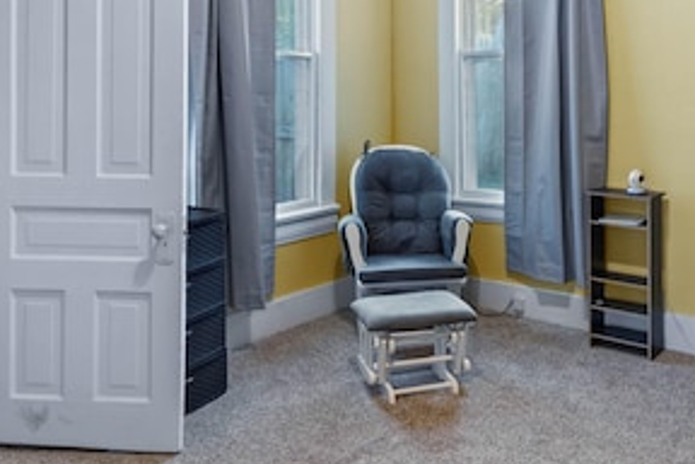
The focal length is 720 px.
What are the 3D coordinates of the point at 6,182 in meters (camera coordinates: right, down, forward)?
(-1.24, -0.20, 2.87)

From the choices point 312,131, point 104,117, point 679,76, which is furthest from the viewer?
point 312,131

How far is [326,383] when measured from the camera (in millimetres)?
3485

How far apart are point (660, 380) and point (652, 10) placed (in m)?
1.83

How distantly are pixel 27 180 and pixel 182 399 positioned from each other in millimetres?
998

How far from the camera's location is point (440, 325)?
323 centimetres

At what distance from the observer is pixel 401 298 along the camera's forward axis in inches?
133

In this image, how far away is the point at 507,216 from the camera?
4134mm

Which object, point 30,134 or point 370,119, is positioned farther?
point 370,119

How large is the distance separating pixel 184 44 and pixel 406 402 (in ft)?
5.73

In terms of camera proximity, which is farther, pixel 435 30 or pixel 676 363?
pixel 435 30

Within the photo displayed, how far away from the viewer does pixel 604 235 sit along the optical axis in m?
3.80

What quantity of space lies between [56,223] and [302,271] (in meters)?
1.71

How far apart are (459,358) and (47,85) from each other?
2072mm

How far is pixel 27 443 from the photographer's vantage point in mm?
3023

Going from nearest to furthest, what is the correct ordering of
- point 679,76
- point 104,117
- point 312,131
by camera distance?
1. point 104,117
2. point 679,76
3. point 312,131

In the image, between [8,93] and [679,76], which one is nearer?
[8,93]

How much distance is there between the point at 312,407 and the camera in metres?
3.24

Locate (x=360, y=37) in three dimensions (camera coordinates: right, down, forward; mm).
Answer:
(92, -1229, 4438)

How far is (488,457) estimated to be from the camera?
8.95 feet

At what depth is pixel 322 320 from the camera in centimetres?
440

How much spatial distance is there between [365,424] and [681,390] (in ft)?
4.63

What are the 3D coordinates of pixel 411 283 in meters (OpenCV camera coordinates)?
(0.34, 0.24, 3.66)
